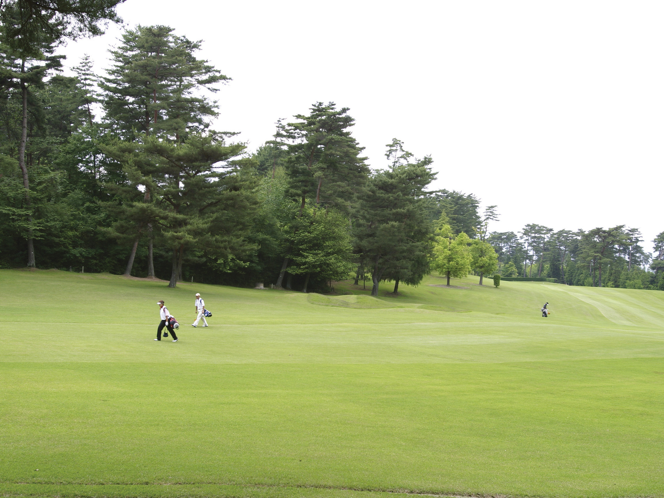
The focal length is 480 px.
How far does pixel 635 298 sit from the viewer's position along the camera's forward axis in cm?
7207

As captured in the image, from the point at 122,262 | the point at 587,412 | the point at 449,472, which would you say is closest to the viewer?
the point at 449,472

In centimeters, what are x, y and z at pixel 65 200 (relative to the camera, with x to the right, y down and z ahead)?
(-2585, -470, 4692)

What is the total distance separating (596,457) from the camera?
26.2 feet

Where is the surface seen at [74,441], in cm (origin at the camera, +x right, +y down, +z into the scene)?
(-377, 281, 707)

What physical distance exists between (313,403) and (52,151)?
56.7 meters

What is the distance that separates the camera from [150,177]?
3945cm

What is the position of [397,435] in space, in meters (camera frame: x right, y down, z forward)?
(1.16, 3.29, 8.49)

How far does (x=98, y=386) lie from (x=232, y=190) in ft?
109

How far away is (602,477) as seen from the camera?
7.11 metres

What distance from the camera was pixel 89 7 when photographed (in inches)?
338

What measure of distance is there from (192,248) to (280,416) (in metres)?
35.1

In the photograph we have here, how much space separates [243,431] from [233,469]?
1557 mm

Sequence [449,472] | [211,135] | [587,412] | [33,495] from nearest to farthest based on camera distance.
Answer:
[33,495] < [449,472] < [587,412] < [211,135]

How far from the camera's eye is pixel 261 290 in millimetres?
53699

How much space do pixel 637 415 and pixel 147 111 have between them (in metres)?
47.9

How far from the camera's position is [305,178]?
5539 centimetres

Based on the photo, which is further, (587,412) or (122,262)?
(122,262)

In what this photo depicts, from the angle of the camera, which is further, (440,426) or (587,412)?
(587,412)

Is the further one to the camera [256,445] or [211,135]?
[211,135]

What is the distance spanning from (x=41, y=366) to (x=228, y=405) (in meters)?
5.84

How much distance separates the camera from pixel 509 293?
236 feet

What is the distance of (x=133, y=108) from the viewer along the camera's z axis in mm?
47792
